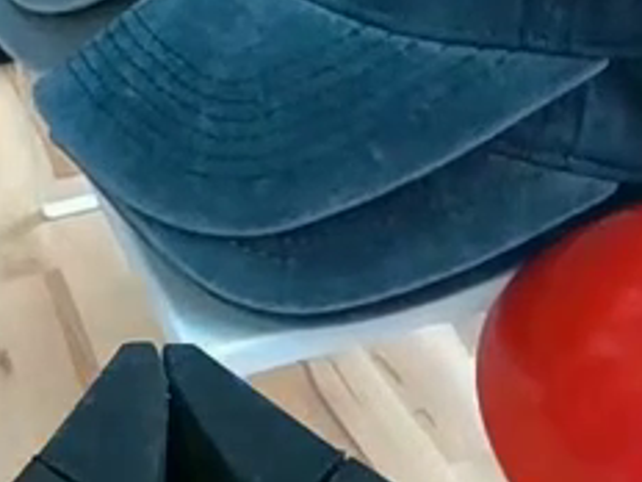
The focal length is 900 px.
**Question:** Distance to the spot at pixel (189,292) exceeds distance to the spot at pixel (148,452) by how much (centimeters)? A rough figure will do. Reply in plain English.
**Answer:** How much farther the spot at pixel (189,292) is than the spot at pixel (148,452) from the camera: 20 centimeters.

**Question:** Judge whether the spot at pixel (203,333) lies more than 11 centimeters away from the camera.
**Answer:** Yes.

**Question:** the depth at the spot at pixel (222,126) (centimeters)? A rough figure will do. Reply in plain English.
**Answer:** From the viewpoint of this photo, the spot at pixel (222,126) is 24 centimeters away.

